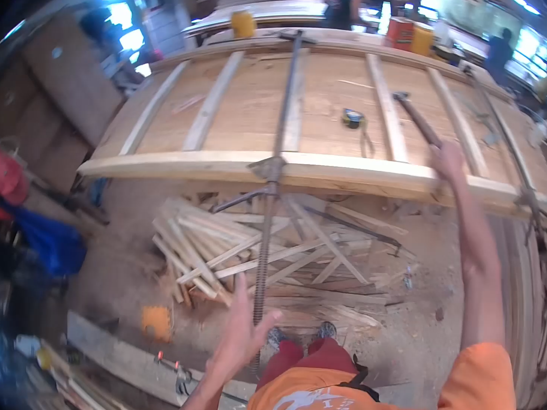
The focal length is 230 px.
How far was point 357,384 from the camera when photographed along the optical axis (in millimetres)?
391

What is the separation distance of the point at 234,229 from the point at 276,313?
117.1 centimetres

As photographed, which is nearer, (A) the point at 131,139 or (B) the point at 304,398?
(B) the point at 304,398

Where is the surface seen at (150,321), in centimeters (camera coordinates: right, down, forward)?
(-103.5, 90.9, 149.7)

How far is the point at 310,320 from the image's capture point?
4.389 feet

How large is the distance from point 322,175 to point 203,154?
12.17 inches

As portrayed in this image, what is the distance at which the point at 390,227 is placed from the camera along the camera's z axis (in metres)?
1.444

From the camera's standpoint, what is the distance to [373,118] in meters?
0.629

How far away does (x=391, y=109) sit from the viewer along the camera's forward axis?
1.960 ft

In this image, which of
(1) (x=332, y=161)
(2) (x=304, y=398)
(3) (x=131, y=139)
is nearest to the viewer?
(2) (x=304, y=398)

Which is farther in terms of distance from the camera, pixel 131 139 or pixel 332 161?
pixel 131 139

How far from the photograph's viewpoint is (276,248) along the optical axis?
1519 millimetres

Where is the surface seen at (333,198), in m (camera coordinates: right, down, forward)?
(0.447, -0.054, 1.682)

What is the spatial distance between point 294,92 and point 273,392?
0.830 metres

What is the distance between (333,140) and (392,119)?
197 millimetres

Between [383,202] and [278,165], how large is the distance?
1.451 m

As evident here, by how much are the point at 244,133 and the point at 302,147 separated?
179 millimetres

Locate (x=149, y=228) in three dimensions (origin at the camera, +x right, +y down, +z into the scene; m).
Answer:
(-1.102, 0.187, 1.812)

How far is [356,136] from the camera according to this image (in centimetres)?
61.5

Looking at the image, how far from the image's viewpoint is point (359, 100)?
0.688 metres

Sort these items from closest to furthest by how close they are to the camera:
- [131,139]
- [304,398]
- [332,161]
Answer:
[304,398]
[332,161]
[131,139]

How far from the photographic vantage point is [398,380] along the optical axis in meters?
1.054
